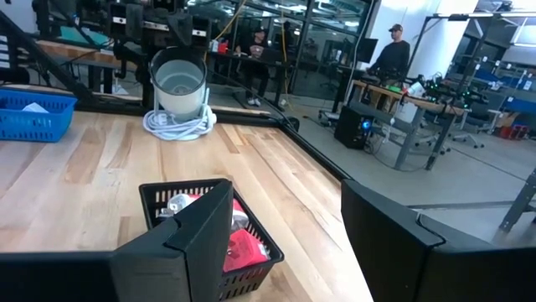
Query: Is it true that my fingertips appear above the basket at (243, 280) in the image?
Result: Yes.
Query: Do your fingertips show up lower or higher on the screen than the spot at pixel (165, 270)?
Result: Higher.
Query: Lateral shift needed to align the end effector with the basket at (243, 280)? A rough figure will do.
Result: Left 3 cm.
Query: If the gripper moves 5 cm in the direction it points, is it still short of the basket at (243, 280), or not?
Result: Yes.
